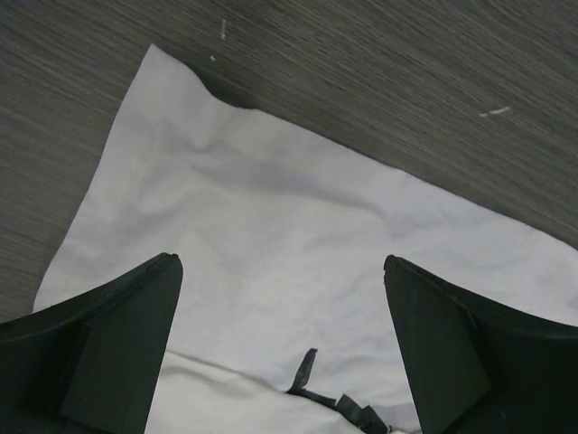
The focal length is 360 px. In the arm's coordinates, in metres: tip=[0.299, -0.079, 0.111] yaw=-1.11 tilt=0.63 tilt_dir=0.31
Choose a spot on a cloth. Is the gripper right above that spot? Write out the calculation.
Cloth: pixel (282, 221)
Spot straight below the gripper: (267, 210)
Offset right in the image: about 0.009 m
Offset up in the image: about -0.008 m
Image right, in the arm's axes = (cos(yaw), sin(yaw)) = (cos(-1.11), sin(-1.11)) = (0.445, -0.896)
Image up, in the arm's axes = (-sin(yaw), cos(yaw)) = (0.896, 0.445)
Move = offset right * image right + offset up * image up = 0.009 * (0.445, -0.896) + (-0.008) * (0.896, 0.445) = (-0.003, -0.012) m
New position = tip + move = (0.299, -0.079) + (-0.003, -0.012) = (0.296, -0.091) m
Length of the move = sqrt((-0.003)^2 + (-0.012)^2) = 0.012 m
Lined up (within 0.02 m)? 0.012 < 0.02, so yes
